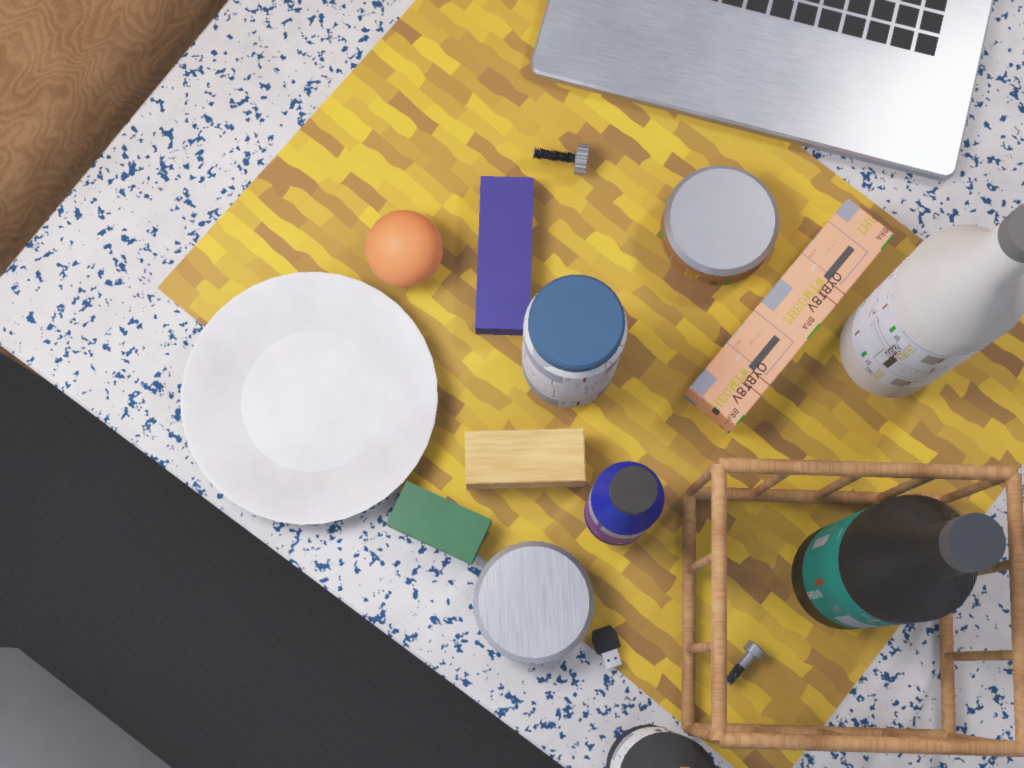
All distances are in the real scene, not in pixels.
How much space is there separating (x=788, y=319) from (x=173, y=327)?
454 mm

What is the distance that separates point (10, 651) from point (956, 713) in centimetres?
112.7

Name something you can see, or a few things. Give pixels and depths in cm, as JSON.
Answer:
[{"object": "jar", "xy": [572, 340], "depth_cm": 93.8}, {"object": "box", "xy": [788, 316], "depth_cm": 104.1}]

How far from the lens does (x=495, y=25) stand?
44.25 inches

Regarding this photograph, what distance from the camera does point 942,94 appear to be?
1102 millimetres

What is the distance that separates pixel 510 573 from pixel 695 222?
0.289 meters

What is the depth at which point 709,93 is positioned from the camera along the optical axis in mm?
1101

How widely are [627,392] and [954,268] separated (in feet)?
0.943

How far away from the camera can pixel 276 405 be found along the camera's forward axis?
1062mm

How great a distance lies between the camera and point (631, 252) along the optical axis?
3.574 ft

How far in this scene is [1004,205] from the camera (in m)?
1.099

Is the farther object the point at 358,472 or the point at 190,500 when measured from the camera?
the point at 190,500

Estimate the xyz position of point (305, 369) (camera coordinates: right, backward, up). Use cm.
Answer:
(-15.3, -106.7, 1.1)

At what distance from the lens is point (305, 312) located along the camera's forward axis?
3.509 ft

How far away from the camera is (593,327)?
939 mm

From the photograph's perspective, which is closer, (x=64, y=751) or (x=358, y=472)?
(x=358, y=472)

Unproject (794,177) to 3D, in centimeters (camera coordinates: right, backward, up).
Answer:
(21.5, -110.1, 15.8)
